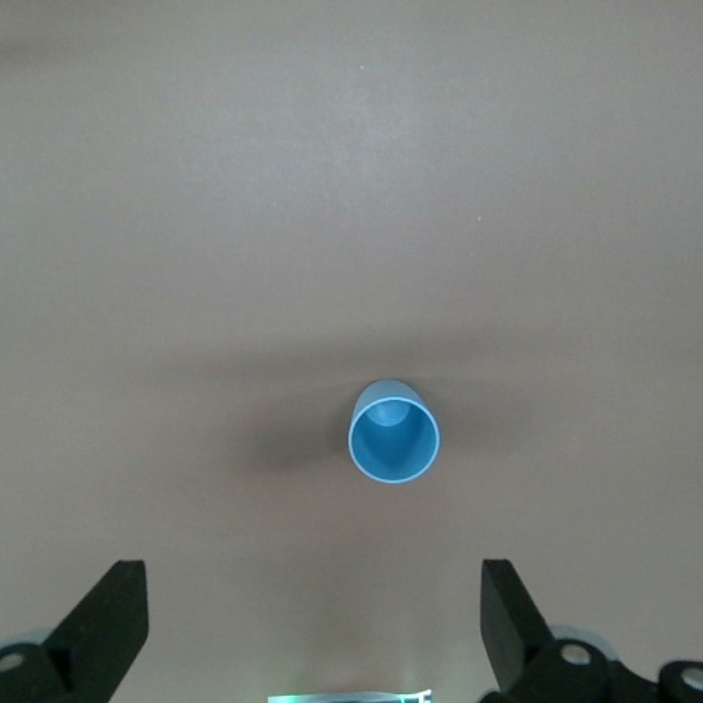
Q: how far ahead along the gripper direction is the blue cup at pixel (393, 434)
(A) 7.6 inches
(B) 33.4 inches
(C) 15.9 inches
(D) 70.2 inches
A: (C) 15.9 inches
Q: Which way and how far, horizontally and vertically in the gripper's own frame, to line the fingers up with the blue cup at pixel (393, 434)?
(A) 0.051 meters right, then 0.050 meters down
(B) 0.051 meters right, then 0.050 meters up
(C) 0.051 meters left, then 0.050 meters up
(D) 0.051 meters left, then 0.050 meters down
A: (A) 0.051 meters right, then 0.050 meters down
